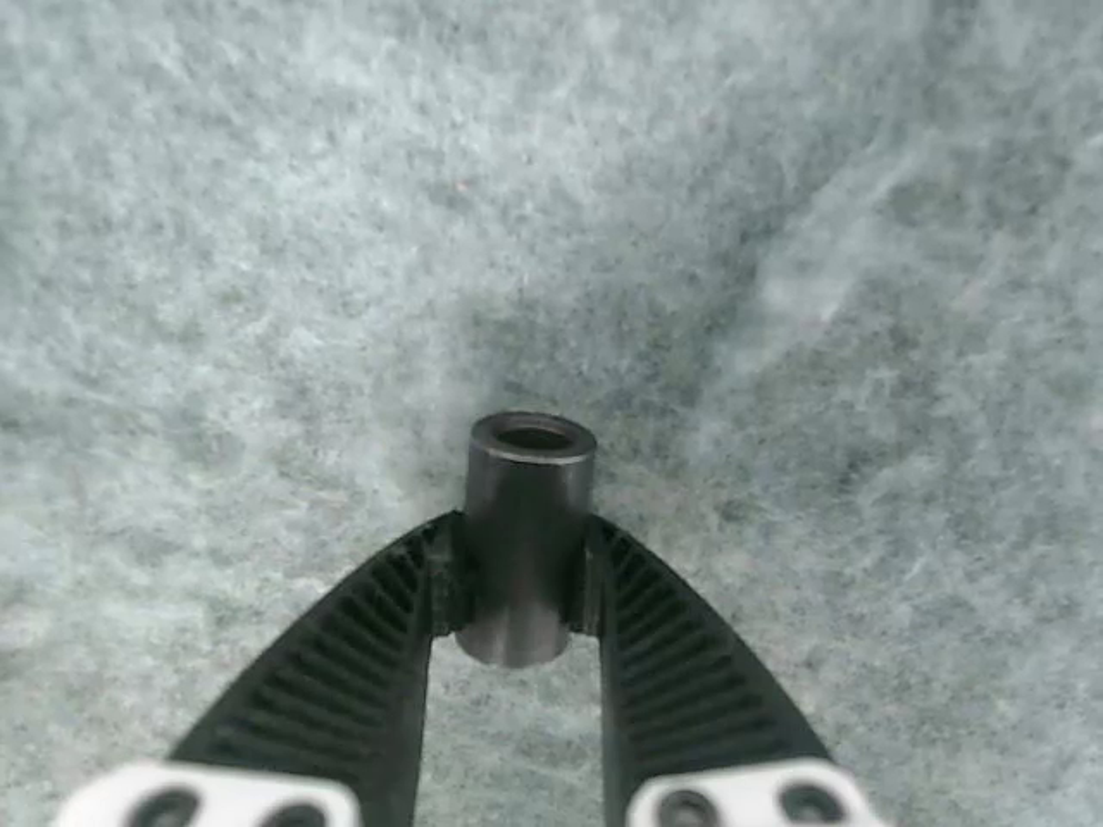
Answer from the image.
The real-world width of the dark sleeve is close to 1.7 centimeters.
Tip to tip, the dark sleeve measures about 3.9 centimeters.
